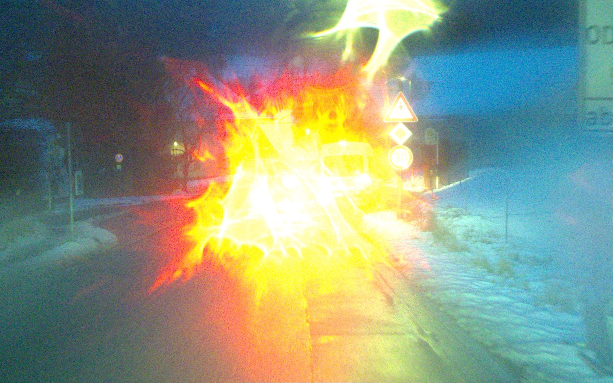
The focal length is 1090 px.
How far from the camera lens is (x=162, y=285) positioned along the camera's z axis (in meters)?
15.2

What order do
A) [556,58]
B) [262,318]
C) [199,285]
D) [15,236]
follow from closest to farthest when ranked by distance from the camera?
1. [556,58]
2. [262,318]
3. [199,285]
4. [15,236]

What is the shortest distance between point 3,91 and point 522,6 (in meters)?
22.2

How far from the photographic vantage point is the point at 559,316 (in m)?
12.0

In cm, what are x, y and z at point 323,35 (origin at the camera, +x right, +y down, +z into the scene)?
(48, -370, 2680)

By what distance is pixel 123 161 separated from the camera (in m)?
59.3

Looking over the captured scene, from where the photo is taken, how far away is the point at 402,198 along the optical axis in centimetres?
2693

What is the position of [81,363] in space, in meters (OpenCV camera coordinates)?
(-1.82, 1.42, 8.90)

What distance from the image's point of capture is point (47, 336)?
10.6 m

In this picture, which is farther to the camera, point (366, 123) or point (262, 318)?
point (366, 123)

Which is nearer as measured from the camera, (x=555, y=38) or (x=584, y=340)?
(x=555, y=38)

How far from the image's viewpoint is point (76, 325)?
11.3 m

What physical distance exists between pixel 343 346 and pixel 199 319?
2182 mm

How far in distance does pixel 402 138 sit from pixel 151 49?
32.1 meters

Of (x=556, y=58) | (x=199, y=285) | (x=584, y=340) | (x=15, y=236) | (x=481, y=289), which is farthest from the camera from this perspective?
(x=15, y=236)

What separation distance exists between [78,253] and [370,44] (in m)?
9.01

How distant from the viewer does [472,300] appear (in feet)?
41.2

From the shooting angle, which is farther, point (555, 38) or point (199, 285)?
point (199, 285)

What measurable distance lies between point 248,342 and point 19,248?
1577 centimetres

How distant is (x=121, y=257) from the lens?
74.1ft

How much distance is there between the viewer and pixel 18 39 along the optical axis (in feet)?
88.7

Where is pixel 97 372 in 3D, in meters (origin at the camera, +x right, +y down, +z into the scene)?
(-1.58, 1.40, 8.34)

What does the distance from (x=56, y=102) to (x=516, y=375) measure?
70.9ft
